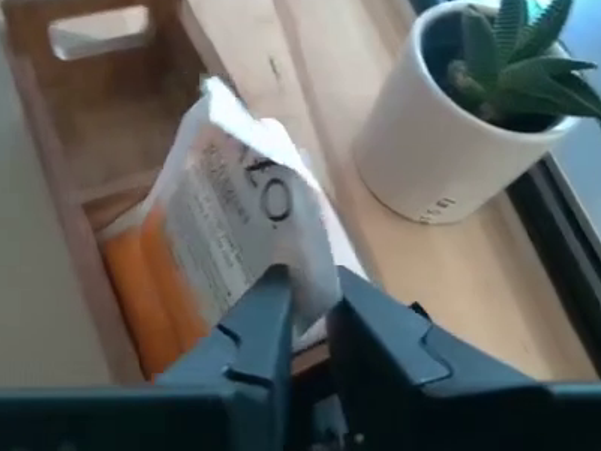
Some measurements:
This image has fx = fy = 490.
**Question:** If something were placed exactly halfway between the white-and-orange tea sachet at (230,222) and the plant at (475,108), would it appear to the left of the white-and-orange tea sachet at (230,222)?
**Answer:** no

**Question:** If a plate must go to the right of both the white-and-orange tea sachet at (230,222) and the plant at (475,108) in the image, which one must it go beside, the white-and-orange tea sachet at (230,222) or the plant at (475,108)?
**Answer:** the plant

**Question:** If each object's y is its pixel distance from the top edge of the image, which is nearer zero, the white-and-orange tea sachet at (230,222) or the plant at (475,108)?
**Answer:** the plant

